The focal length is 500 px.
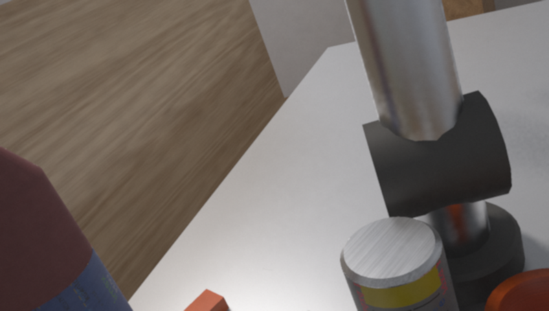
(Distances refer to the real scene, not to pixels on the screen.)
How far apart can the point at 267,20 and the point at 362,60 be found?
2.588m

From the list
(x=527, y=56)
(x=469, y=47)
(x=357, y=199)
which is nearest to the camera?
(x=357, y=199)

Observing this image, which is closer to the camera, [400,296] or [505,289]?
[400,296]

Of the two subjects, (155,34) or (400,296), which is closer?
(400,296)

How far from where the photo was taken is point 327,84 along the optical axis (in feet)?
3.296

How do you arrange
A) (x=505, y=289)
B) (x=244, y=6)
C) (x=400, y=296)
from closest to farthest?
(x=400, y=296), (x=505, y=289), (x=244, y=6)

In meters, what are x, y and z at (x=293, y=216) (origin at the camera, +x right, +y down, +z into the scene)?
(0.024, 0.078, 0.637)

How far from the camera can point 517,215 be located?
502 millimetres

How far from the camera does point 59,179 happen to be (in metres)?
0.731

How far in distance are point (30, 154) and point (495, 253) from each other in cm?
59.7

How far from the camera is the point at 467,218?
415 millimetres

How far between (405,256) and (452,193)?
0.078 metres

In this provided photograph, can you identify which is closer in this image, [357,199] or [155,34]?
[357,199]

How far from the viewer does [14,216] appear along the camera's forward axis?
0.345 meters

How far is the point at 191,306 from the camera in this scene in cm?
52.8

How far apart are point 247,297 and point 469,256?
232 mm

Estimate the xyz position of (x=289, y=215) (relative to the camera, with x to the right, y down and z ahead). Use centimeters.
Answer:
(2.0, 7.7, 64.3)

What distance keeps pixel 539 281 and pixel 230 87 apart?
2.833ft

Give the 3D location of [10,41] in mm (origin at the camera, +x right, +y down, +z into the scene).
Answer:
(-361, -155, 683)

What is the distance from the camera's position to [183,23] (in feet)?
3.331

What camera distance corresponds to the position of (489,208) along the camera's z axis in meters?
0.471

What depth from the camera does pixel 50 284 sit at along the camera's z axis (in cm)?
36.6

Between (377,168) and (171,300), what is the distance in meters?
0.312
